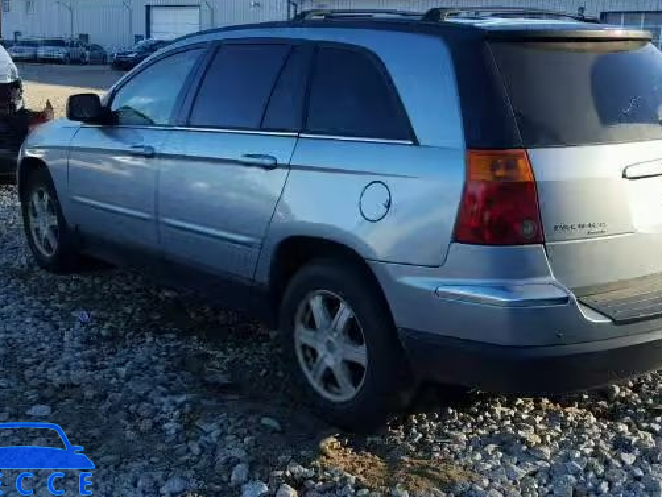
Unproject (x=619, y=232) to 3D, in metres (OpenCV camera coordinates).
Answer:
(1.15, -0.06, 3.31)

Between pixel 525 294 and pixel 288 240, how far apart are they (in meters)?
1.24

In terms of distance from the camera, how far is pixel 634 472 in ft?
11.4

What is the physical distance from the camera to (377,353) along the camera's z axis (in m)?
3.51

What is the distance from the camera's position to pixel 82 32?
59.5m

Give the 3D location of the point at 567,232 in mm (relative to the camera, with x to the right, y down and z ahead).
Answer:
(907, -61, 3182)

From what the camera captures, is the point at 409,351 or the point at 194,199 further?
the point at 194,199

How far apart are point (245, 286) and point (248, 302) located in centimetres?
9

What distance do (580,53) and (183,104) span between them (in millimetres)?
2263

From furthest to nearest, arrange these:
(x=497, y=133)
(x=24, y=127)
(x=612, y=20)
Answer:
(x=612, y=20)
(x=24, y=127)
(x=497, y=133)

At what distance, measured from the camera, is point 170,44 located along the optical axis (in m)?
5.11

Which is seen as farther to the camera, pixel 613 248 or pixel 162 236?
pixel 162 236

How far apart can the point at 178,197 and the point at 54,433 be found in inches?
56.3

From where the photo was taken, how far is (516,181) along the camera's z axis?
312cm

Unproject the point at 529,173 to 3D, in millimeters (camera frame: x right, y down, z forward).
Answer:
(751, -284, 3139)

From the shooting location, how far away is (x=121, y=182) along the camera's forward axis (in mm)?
5114

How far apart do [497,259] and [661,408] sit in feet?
5.04

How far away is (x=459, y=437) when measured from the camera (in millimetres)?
3765

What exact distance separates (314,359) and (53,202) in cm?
296

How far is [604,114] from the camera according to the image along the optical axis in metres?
3.41

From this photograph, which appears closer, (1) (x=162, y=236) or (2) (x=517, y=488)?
(2) (x=517, y=488)

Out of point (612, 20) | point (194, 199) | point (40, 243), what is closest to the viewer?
point (194, 199)

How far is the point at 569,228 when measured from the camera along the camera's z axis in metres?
3.18
